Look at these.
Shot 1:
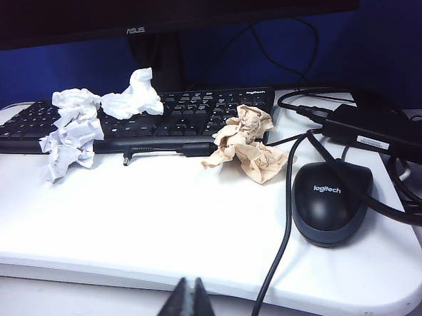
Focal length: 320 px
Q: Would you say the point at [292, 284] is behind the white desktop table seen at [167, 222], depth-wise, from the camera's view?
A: no
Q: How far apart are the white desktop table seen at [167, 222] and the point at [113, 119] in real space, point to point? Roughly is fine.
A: The distance is about 249 mm.
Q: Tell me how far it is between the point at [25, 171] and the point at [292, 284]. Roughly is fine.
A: About 372 mm.
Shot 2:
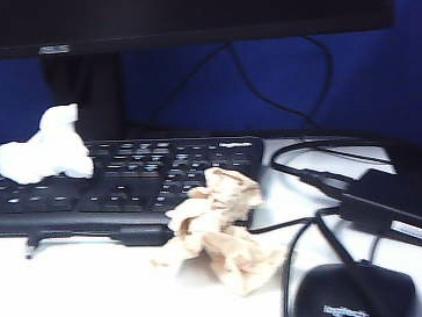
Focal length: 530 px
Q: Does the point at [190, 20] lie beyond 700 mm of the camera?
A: no
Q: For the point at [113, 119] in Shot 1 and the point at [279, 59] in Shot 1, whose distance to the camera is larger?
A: That would be the point at [279, 59] in Shot 1.
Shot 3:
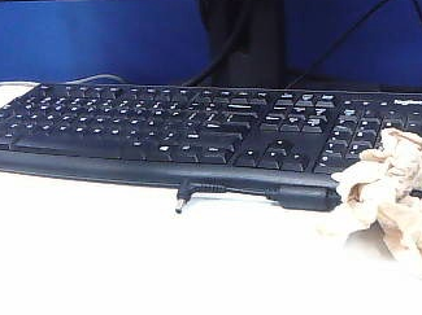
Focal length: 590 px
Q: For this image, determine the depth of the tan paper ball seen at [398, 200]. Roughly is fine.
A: 365 mm, roughly.
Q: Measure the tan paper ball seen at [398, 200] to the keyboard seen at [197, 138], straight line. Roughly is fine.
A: Roughly 189 mm in a straight line.
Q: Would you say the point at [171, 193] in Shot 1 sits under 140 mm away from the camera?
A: no
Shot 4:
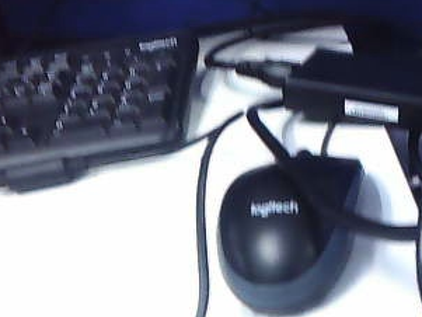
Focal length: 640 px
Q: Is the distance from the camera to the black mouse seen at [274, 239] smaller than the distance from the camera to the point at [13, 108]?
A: yes
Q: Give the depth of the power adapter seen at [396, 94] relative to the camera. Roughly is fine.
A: Close to 352 mm.
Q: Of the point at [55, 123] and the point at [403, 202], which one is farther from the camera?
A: The point at [55, 123] is farther.
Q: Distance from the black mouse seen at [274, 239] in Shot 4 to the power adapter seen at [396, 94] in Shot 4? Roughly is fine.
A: 151 mm
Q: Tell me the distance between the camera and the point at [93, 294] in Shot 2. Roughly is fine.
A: Estimated at 353 mm.
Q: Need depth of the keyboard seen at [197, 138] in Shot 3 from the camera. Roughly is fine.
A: It's about 496 mm away.
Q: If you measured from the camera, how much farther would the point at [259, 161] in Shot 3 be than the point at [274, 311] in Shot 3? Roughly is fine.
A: by 127 mm
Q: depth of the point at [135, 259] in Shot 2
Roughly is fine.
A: The depth is 393 mm.
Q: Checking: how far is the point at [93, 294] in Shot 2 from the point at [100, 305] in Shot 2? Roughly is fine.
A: Straight line: 15 mm.
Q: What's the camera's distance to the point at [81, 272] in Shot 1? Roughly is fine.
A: That's 268 mm.
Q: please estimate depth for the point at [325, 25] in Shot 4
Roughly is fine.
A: Its depth is about 568 mm.
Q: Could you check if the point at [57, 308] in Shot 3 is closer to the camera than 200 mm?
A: no
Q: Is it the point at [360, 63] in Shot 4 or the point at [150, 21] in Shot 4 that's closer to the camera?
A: The point at [360, 63] in Shot 4, by the look of it.
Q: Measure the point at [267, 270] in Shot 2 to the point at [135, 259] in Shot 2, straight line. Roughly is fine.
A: Estimated: 105 mm.
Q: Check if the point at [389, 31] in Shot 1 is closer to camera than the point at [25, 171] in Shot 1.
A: no
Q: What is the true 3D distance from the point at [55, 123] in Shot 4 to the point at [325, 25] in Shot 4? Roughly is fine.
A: 263 mm
